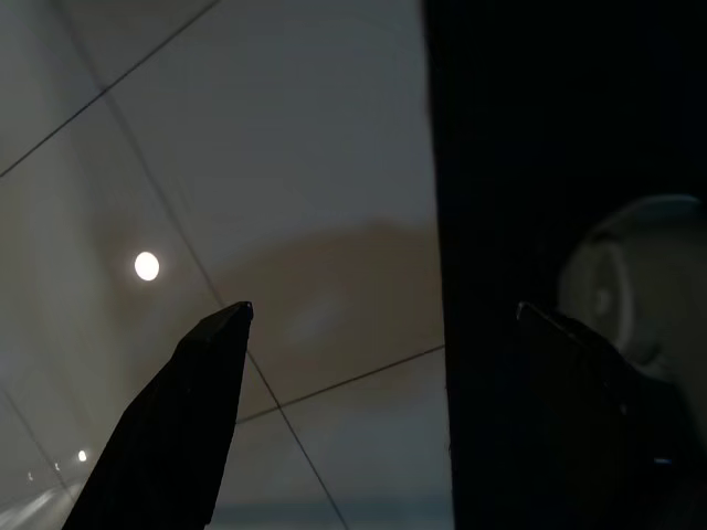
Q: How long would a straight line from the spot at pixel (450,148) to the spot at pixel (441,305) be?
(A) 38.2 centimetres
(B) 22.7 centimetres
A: B
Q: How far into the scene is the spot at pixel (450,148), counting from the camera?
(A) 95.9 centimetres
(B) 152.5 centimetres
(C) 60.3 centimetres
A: C
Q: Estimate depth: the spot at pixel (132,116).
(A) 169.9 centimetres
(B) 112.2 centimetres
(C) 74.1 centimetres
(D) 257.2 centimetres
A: C
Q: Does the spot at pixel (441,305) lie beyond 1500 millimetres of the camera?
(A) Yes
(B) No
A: B
